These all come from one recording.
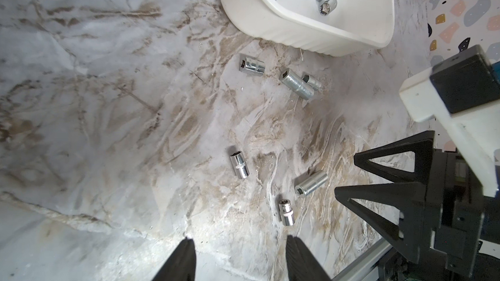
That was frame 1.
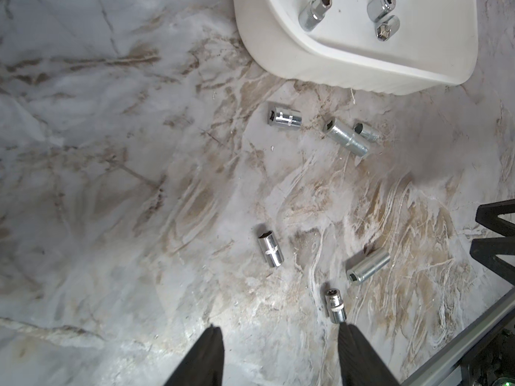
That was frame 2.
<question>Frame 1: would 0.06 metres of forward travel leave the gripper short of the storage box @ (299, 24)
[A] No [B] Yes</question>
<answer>[B] Yes</answer>
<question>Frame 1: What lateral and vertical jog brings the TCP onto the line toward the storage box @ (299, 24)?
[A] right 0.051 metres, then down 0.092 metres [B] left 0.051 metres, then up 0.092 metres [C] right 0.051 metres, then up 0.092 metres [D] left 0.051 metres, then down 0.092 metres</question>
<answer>[C] right 0.051 metres, then up 0.092 metres</answer>
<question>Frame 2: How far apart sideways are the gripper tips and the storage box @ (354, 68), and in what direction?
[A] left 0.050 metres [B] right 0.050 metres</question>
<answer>[B] right 0.050 metres</answer>
